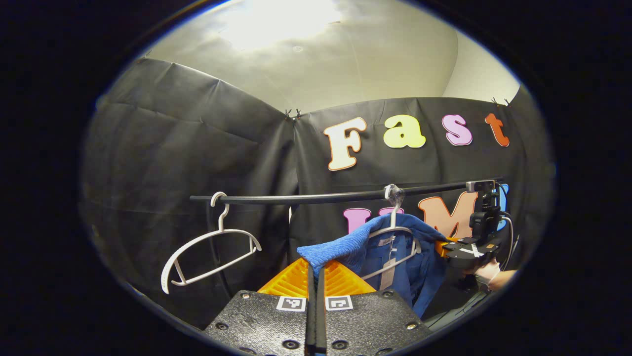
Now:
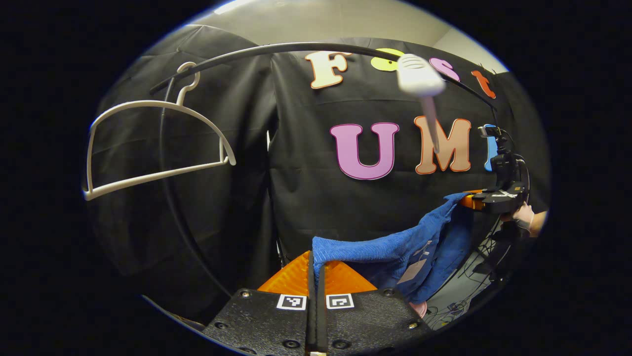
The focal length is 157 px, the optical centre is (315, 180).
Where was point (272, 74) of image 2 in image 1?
[295, 147]
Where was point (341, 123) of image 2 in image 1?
[353, 207]
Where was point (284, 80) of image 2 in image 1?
[305, 155]
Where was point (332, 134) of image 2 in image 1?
[344, 216]
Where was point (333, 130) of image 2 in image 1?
[345, 213]
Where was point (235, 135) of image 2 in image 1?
[260, 213]
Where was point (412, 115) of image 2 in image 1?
[417, 198]
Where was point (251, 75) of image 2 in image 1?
[276, 152]
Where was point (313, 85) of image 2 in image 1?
[330, 166]
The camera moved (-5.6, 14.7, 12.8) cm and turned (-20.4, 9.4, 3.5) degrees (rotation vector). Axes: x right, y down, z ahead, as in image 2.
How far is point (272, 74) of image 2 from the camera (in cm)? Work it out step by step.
Same point in image 1: (295, 147)
Lens distortion: too large to triangulate
Depth by eye ~ 69.2 cm
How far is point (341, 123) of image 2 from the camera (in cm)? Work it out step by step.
Same point in image 1: (353, 207)
Lens distortion: too large to triangulate
Depth by eye ~ 65.5 cm
